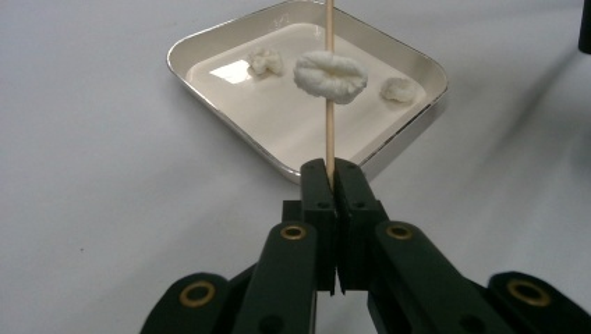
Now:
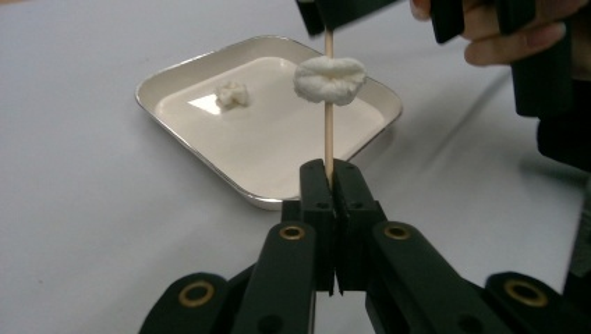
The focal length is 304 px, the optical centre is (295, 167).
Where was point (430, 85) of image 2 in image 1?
[476, 58]
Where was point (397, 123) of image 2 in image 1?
[441, 98]
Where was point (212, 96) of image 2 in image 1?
[245, 64]
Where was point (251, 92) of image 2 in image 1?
[285, 61]
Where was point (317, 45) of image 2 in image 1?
[353, 11]
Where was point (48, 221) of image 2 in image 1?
[84, 188]
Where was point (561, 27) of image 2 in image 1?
out of view
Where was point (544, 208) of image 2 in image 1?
out of view
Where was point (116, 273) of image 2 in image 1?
[153, 243]
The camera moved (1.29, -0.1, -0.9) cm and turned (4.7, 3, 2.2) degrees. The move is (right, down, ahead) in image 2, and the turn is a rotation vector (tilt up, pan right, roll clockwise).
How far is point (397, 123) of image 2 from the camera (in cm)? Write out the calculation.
In image 1: (441, 98)
Lens distortion: small
Corrected for the turn = (441, 98) rotated by (-4.7, -3, -2.2) degrees = (418, 120)
Shift in x = 418 - 397 = 21 px
Pixels from centre = 418 - 295 = 123 px
Depth = (focal length × move right - pixels from centre × move ahead) / shift = (304 × 1.29 - 123 × (-0.9)) / 21 = (392.16 - (-110.7)) / 21 = 502.86 / 21 = 23.9 cm
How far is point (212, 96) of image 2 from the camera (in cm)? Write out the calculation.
In image 1: (245, 64)
Lens distortion: small
Corrected for the turn = (245, 64) rotated by (-4.7, -3, -2.2) degrees = (226, 92)
Shift in x = 226 - 212 = 14 px
Pixels from centre = 226 - 295 = -69 px
Depth = (focal length × move right - pixels from centre × move ahead) / shift = (304 × 1.29 - (-69) × (-0.9)) / 14 = (392.16 - 62.1) / 14 = 330.06 / 14 = 23.6 cm
